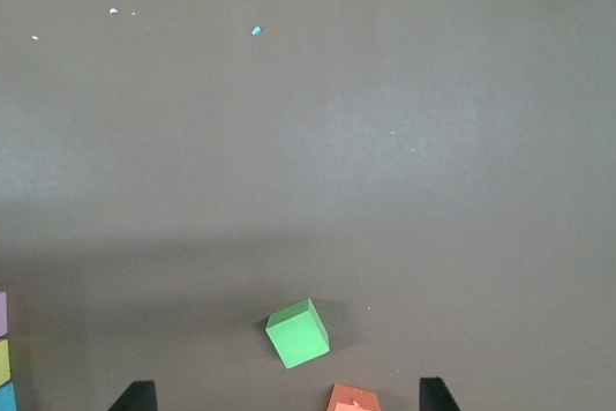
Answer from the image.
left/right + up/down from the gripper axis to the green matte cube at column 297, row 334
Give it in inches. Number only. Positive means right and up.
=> [-0.5, -4.9]
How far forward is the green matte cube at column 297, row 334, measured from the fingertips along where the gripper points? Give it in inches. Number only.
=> 15.1
